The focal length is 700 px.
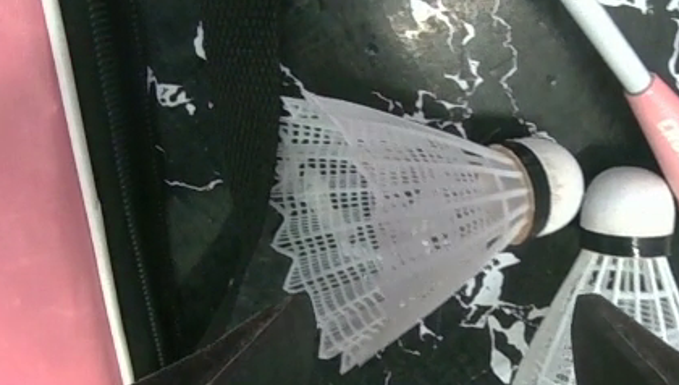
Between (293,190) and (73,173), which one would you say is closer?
(73,173)

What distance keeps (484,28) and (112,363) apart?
129 millimetres

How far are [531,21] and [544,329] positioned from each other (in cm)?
8.9

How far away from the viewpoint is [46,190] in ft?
0.549

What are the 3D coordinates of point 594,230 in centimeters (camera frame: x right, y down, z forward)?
(7.2, 1.1, 18.8)

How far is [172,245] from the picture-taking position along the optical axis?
7.54 inches

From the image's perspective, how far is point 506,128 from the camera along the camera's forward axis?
0.191m

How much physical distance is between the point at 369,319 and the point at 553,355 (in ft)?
0.196

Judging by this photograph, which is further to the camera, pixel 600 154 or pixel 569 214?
pixel 600 154

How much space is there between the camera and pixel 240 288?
200mm

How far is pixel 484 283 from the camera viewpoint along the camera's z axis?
0.699 ft

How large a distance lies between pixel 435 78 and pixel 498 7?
2.4cm

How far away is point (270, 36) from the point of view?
0.171 meters

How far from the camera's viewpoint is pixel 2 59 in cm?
15.5

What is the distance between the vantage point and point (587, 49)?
0.184 meters

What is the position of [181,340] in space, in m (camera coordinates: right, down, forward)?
(-0.043, 0.041, 0.202)

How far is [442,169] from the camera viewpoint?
6.57 inches

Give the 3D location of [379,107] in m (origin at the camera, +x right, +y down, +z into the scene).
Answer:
(0.011, -0.022, 0.183)

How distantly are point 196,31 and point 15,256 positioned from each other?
0.066m

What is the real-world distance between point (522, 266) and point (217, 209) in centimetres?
9.3

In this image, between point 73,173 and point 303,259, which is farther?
point 303,259
